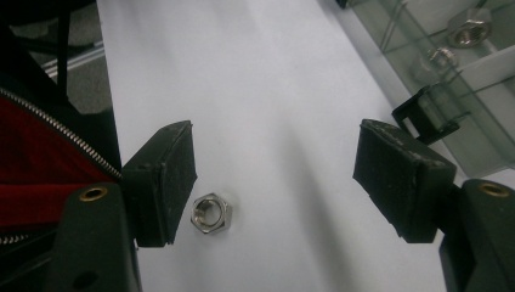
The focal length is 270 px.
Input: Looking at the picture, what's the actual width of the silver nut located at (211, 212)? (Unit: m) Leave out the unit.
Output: 0.022
